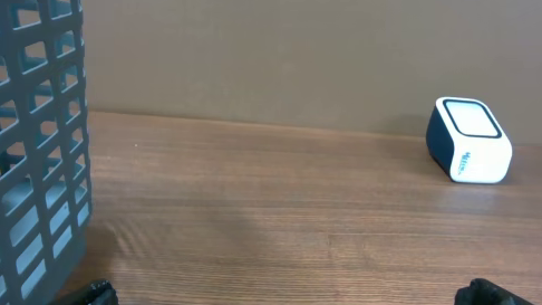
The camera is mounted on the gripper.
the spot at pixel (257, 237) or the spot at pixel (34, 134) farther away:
the spot at pixel (257, 237)
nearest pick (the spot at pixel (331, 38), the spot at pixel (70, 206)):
the spot at pixel (70, 206)
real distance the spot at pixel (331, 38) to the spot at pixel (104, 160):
0.372 meters
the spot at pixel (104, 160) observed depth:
0.488 meters
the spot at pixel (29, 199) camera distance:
0.232 meters
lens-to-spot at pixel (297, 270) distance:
0.334 meters
